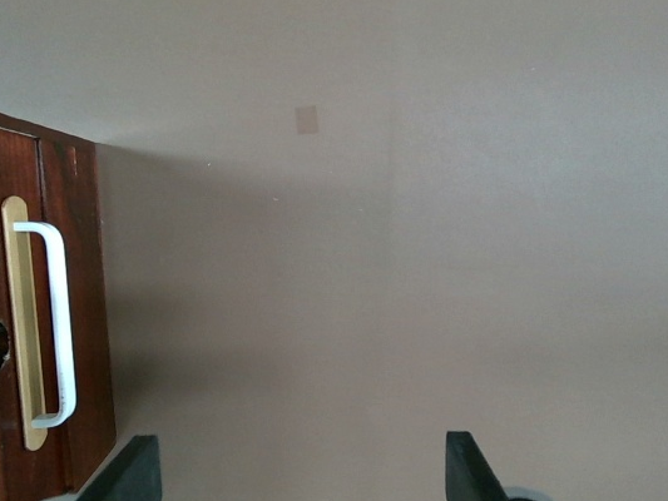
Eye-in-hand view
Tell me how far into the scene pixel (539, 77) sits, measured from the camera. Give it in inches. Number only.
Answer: 21.1
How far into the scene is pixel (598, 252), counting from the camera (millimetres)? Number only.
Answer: 561
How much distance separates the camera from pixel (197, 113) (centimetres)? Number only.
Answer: 52.6
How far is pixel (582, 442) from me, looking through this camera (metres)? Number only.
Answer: 0.586
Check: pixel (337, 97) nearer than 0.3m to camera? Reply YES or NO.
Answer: NO
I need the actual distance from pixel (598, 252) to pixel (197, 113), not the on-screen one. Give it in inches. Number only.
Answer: 18.9
